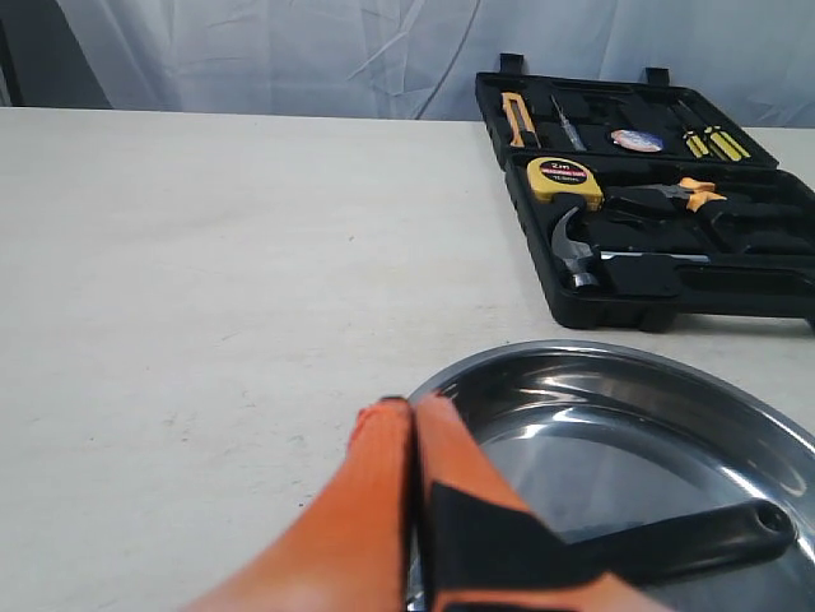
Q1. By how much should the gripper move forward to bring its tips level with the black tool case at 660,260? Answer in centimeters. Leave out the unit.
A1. 31.2

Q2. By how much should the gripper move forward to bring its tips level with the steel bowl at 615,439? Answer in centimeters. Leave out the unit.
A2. 18.3

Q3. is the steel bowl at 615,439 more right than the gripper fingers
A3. yes

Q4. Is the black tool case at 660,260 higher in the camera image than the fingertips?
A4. yes

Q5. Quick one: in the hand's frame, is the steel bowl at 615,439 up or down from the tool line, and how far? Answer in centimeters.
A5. 12.5 down

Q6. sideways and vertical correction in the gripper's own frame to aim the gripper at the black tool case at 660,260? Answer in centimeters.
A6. 17.5 to the right, 7.0 down

